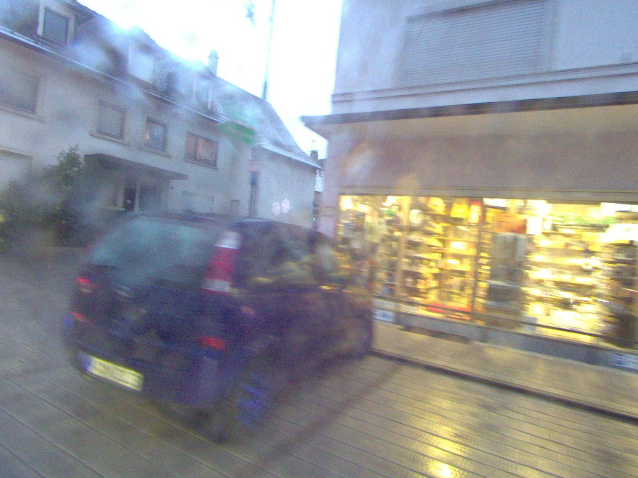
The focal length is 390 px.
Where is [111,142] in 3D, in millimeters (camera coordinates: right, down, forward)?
(-8246, -3692, 15654)

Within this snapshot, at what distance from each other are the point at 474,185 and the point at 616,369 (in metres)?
3.47

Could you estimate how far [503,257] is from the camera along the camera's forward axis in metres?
7.02

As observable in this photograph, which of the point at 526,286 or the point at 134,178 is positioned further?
the point at 134,178

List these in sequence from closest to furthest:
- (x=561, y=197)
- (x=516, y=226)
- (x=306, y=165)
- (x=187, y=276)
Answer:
(x=187, y=276) < (x=561, y=197) < (x=516, y=226) < (x=306, y=165)

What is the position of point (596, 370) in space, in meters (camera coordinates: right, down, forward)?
(4.00, 1.83, 5.66)

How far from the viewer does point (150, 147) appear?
17.0m

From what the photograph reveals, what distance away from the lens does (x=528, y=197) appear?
6.69 m

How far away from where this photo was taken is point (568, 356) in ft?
20.2

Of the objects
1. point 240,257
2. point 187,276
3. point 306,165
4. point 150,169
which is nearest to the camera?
point 240,257

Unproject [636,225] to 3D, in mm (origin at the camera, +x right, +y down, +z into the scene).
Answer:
(5104, -202, 6374)

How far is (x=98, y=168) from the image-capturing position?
50.3 feet

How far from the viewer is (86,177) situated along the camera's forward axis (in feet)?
43.9

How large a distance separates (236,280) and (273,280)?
0.46m

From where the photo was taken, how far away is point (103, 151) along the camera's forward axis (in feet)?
50.6

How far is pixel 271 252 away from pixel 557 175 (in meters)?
5.56

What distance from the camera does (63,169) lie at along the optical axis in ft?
41.5

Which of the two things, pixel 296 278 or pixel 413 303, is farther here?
pixel 413 303

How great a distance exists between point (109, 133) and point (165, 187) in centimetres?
307

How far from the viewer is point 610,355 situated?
5.91m

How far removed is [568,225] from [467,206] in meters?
4.09

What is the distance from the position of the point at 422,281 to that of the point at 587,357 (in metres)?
3.04

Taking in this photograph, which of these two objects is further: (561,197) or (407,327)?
(407,327)
